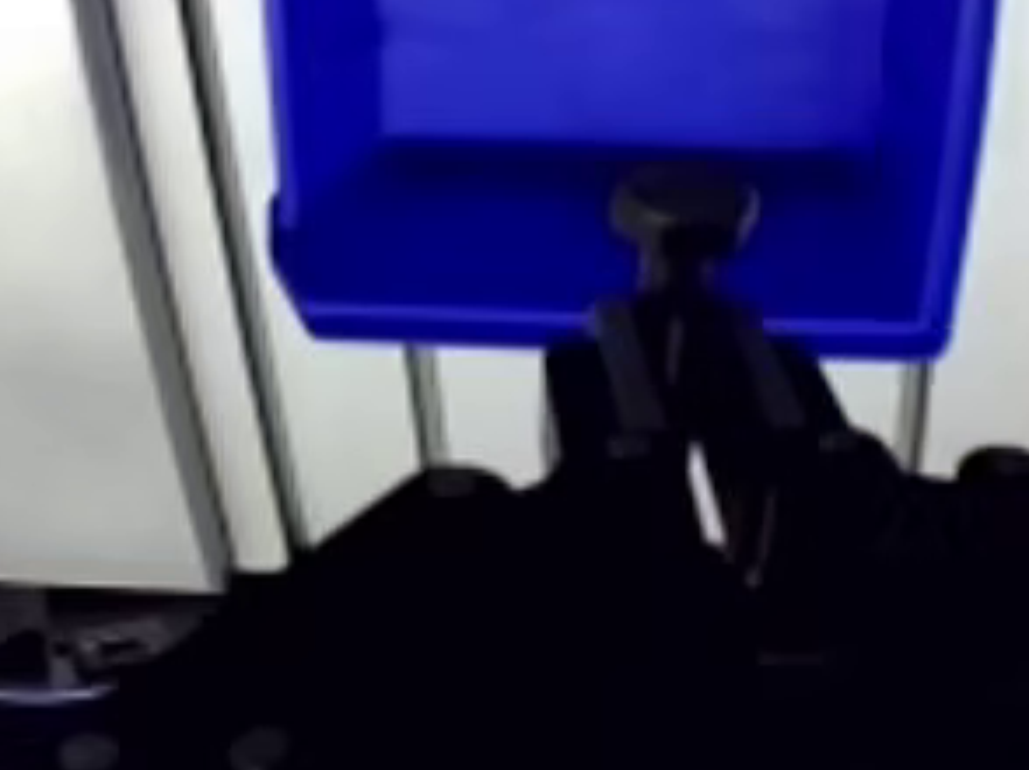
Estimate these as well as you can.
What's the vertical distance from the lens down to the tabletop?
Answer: 0.335 m
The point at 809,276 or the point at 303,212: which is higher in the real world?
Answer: The point at 809,276
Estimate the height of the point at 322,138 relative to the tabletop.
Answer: 0.018 m
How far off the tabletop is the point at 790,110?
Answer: 0.000 m
